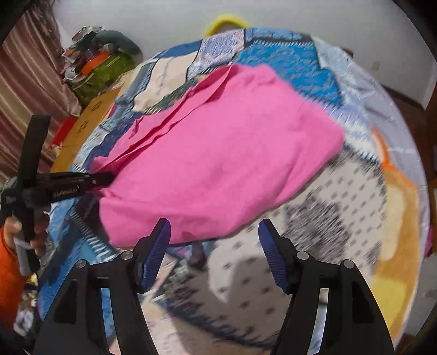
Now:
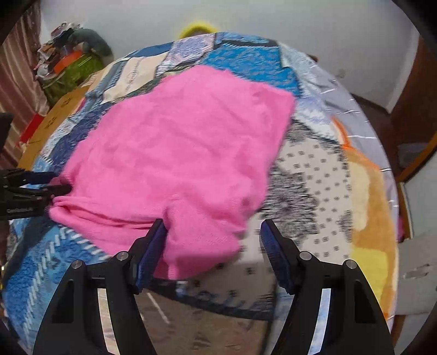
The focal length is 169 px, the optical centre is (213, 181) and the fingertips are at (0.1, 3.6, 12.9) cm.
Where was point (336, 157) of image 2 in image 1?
[375, 182]
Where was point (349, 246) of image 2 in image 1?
[372, 280]
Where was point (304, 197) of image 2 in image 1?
[337, 230]
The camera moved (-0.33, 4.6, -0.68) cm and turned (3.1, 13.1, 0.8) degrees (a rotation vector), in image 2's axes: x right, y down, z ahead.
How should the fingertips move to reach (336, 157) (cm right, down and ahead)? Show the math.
In image 1: (375, 182)
Lens distortion: too large to triangulate
Depth ≈ 21.6 cm
Right of the camera ≈ 19.8 cm
Down from the camera ≈ -3.8 cm
Offset = (right, down, depth) - fingertips = (19.8, -3.8, 21.6) - (0.1, 3.6, 12.9) = (19.7, -7.4, 8.7) cm
Is that point where the fingertips would close? no
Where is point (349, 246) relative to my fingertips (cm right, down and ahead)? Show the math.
In image 1: (372, 280)
Lens distortion: too large to triangulate
Depth ≈ 15.7 cm
Right of the camera ≈ 18.0 cm
Down from the camera ≈ 8.7 cm
Offset = (right, down, depth) - fingertips = (18.0, 8.7, 15.7) - (0.1, 3.6, 12.9) = (17.9, 5.1, 2.8) cm
Is that point where the fingertips would close? no
